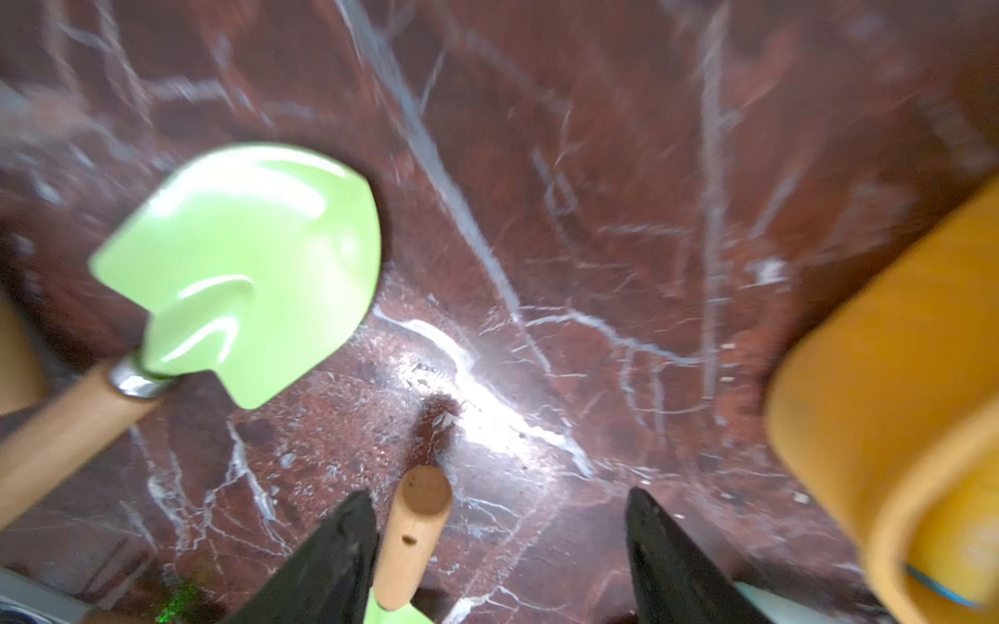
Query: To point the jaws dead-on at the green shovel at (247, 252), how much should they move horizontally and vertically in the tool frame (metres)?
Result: Left: 0.093 m / up: 0.047 m.
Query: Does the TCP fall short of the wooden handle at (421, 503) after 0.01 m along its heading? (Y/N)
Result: Y.
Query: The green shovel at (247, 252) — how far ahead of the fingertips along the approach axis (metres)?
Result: Approximately 0.063 m.
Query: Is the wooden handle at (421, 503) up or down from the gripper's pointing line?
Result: Down.
